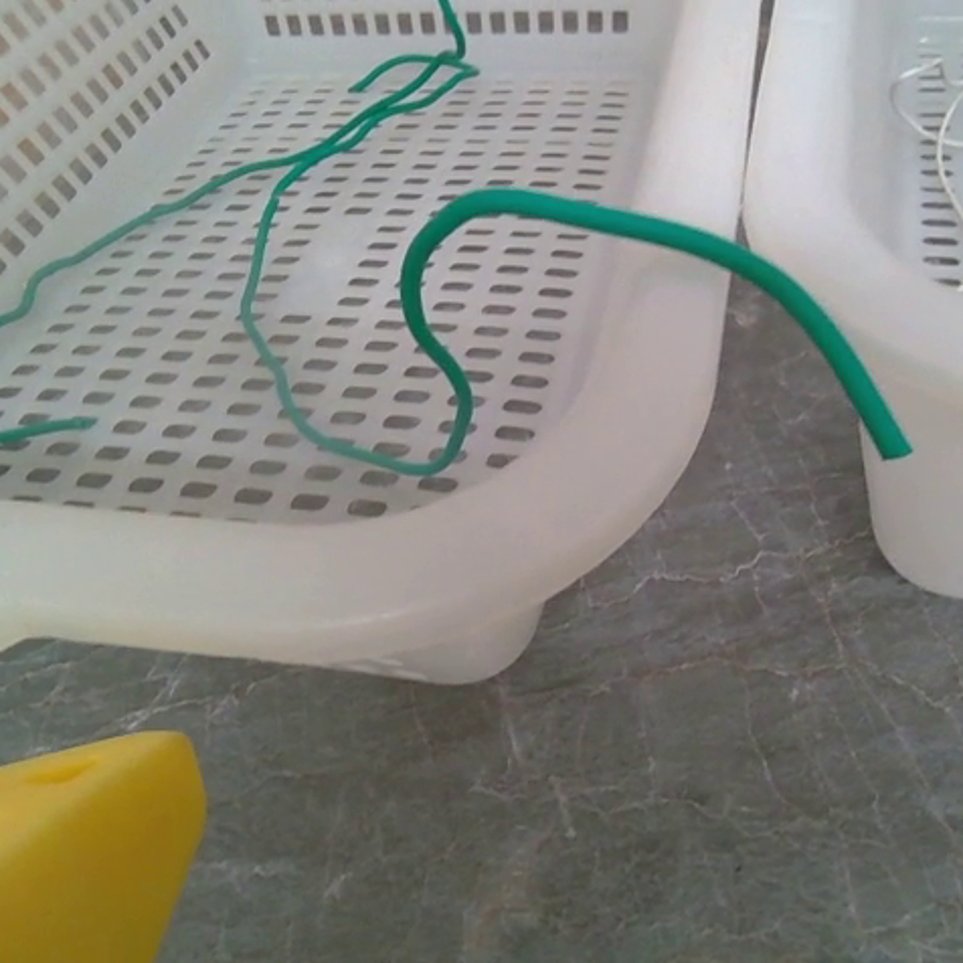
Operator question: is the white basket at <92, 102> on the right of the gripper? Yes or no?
no
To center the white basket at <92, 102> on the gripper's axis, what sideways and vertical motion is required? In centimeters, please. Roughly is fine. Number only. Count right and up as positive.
-19, 7
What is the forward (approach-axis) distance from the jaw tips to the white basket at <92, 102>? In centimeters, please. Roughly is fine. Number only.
25
